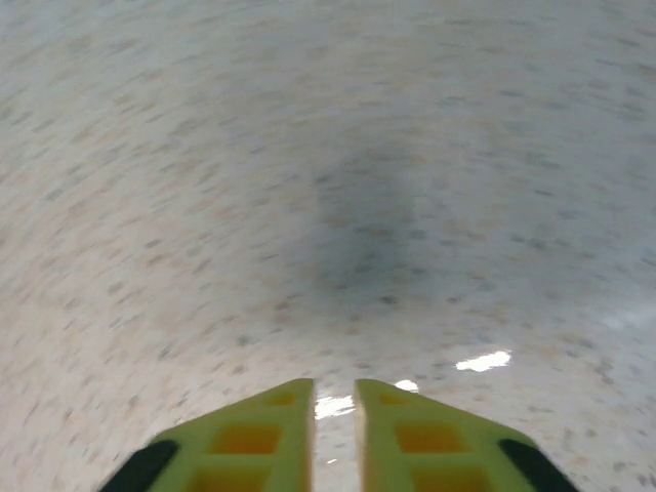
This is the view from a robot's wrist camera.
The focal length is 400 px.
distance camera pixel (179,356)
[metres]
The camera is 0.136 m from pixel (179,356).
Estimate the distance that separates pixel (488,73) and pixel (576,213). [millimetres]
50 mm or so.
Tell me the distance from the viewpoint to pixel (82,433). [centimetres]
The camera is 14.3 cm from pixel (82,433).
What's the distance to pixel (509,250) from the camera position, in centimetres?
Roughly 12.4 cm from the viewpoint.
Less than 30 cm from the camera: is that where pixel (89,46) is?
yes
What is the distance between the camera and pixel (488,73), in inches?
Its depth is about 4.7 in.
